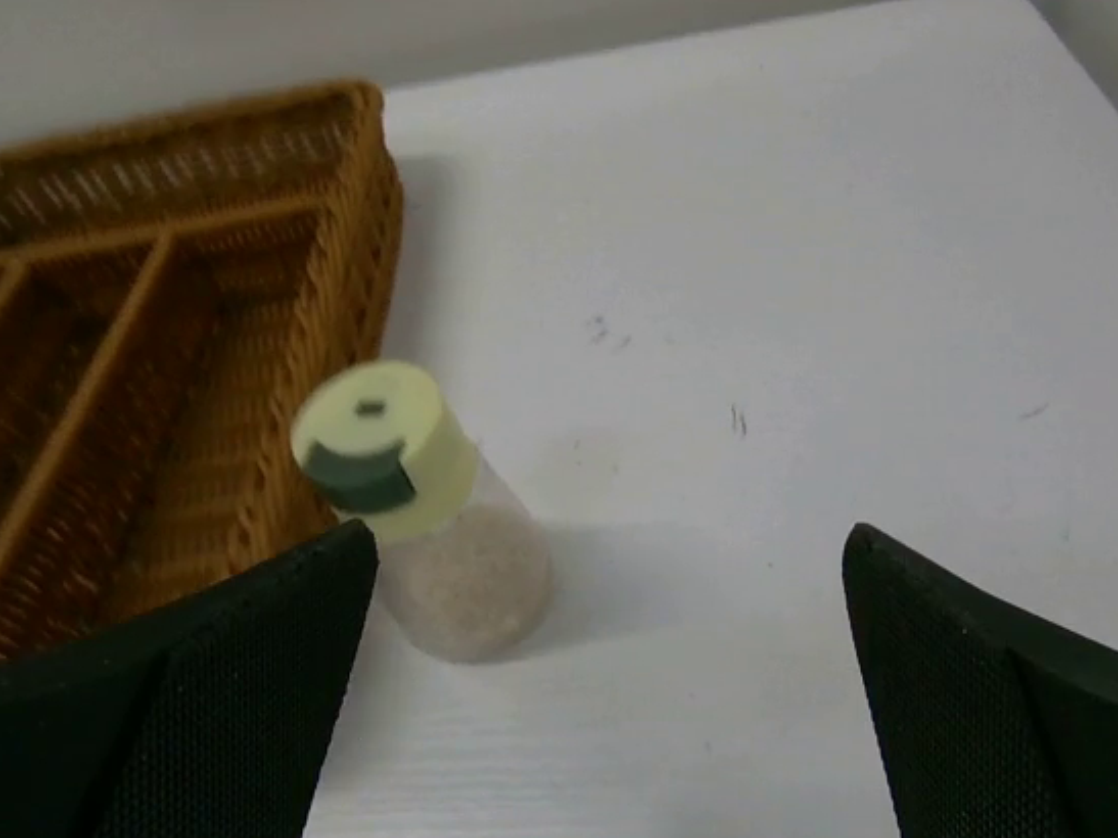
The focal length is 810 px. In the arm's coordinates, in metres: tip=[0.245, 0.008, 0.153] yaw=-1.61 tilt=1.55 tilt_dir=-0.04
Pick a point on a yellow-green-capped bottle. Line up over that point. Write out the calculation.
Yellow-green-capped bottle: pixel (405, 505)
Going straight down, the gripper lands at: (700, 768)
Error right in the picture ~ -0.072 m
Error up in the picture ~ 0.050 m
Picture right, in the arm's axes = (cos(yaw), sin(yaw)) = (cos(-1.61), sin(-1.61)) = (-0.039, -0.999)
Picture up, in the arm's axes = (-sin(yaw), cos(yaw)) = (0.999, -0.039)
Move = error right * picture right + error up * picture up = -0.072 * (-0.039, -0.999) + 0.050 * (0.999, -0.039) = (0.053, 0.070) m
Target = tip + move = (0.245, 0.008) + (0.053, 0.070) = (0.298, 0.078) m
Distance to move = sqrt(0.053**2 + 0.070**2) = 0.088 m
Already lined up (within 0.02 m)? 0.088 >= 0.02, so no
